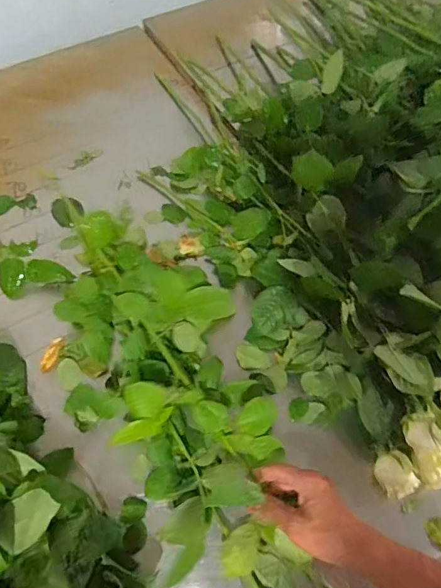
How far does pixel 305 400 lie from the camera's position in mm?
588

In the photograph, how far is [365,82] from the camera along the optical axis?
709 mm

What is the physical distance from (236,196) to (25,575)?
508 millimetres

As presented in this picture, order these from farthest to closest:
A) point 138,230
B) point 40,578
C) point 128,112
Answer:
1. point 128,112
2. point 138,230
3. point 40,578

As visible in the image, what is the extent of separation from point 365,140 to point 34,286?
0.49 m

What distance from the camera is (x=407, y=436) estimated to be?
0.53 meters

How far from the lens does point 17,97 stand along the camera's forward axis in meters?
0.84

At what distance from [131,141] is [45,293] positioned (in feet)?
0.93

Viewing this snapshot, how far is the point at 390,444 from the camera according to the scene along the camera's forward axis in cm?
52.9

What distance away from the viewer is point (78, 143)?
79.3cm

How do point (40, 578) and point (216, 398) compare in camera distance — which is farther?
point (216, 398)

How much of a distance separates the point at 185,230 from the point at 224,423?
0.30m

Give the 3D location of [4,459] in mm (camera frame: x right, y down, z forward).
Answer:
(-218, 168, 507)

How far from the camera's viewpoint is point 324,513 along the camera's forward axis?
454 millimetres

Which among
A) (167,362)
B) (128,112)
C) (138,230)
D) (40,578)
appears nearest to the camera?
(40,578)

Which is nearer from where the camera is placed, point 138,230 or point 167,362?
point 167,362

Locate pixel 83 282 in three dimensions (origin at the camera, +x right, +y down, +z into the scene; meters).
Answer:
(-0.169, -0.013, 0.617)

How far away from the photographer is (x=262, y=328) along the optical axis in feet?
2.05

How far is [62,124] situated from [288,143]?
1.232 feet

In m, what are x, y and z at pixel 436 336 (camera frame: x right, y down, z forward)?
(0.248, 0.049, 0.543)

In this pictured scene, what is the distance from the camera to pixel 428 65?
712mm

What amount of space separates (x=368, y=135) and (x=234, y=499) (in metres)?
0.49

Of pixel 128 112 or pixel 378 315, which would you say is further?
pixel 128 112
